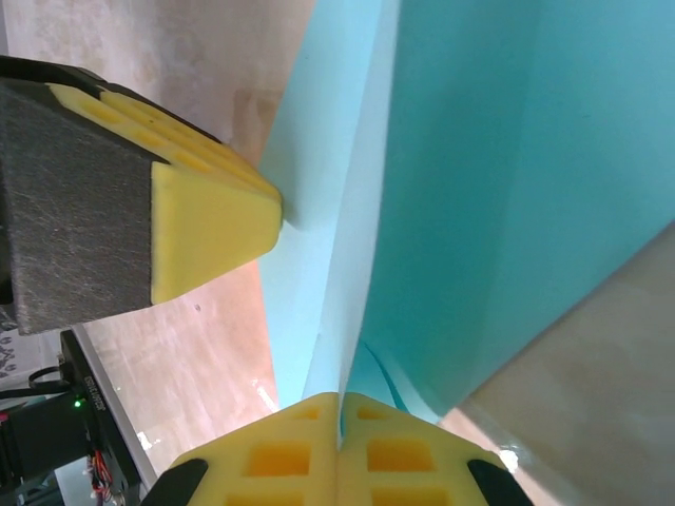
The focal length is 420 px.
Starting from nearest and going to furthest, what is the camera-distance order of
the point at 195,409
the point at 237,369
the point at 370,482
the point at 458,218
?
the point at 370,482
the point at 458,218
the point at 237,369
the point at 195,409

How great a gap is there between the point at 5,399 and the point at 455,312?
1.290ft

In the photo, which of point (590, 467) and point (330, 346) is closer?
point (590, 467)

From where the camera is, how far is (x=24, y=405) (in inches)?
13.52

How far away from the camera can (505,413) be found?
0.09m

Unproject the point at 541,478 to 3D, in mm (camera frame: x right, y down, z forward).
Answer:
(42, 46, 85)

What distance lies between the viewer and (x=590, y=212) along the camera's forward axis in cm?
7.1

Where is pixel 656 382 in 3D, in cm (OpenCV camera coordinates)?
(5.3, 2.1, 6.8)

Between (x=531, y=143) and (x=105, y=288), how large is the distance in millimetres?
90

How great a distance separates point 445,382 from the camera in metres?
0.10

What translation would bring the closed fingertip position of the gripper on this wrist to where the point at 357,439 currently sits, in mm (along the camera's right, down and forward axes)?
(3, -5, -24)

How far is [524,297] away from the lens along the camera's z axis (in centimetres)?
8.2

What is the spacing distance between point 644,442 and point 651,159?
4.8 centimetres

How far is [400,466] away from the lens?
7.1 centimetres

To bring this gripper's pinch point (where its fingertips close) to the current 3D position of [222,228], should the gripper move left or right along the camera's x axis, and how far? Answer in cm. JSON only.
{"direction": "left", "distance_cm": 2.9}

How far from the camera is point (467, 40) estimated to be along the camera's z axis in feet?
0.27

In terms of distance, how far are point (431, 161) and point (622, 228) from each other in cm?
3.9

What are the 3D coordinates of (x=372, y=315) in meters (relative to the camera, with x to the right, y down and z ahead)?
(0.009, 0.016, 0.112)

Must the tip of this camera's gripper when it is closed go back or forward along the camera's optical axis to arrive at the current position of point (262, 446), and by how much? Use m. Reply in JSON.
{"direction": "back", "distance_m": 0.023}

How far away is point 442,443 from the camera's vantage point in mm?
68

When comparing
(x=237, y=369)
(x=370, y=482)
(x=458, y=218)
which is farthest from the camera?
(x=237, y=369)

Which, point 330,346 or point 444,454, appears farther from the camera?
point 330,346

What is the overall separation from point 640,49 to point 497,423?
75mm

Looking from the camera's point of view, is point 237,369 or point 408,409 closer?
point 408,409

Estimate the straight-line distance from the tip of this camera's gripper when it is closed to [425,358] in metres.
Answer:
0.03

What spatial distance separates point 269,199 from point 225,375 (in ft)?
0.34

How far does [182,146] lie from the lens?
11.1cm
